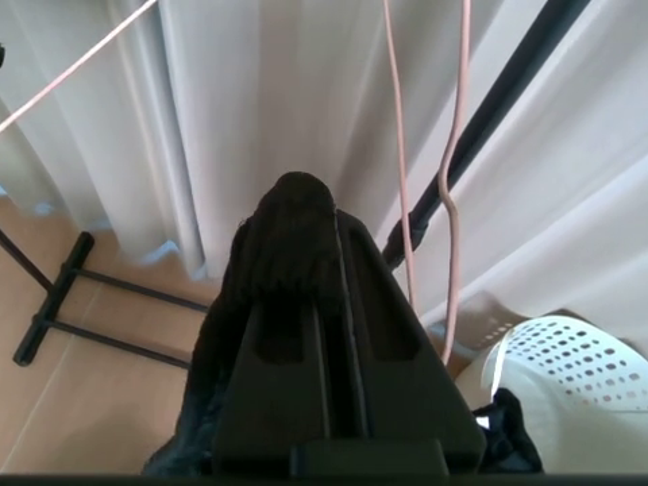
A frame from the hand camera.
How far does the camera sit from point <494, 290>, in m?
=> 1.056 meters
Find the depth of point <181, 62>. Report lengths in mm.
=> 587 millimeters
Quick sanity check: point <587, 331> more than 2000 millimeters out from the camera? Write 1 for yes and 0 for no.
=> 0
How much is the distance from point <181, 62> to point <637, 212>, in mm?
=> 703 millimeters
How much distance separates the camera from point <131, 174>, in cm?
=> 96.5 centimeters
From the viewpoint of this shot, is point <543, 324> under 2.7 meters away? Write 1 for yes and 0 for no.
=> 1
